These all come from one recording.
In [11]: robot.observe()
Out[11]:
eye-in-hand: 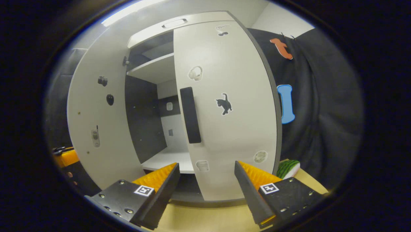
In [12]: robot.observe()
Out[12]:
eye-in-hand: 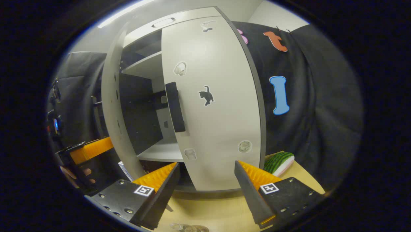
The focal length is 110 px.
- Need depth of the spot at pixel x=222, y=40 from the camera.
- 9.4 inches
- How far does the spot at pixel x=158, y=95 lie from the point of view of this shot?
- 23.6 inches
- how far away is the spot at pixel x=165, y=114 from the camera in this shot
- 24.1 inches
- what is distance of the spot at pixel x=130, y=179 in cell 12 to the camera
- 10.6 inches
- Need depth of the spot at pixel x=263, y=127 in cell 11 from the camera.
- 9.7 inches
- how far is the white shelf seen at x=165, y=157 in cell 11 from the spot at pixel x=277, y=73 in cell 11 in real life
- 34.0 inches
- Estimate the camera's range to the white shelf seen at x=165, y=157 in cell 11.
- 16.3 inches
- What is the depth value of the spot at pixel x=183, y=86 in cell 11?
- 10.4 inches
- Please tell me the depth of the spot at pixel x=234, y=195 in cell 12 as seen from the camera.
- 15.8 inches
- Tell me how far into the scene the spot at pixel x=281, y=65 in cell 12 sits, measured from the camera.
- 20.4 inches
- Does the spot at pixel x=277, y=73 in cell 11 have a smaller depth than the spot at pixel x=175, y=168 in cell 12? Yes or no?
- no
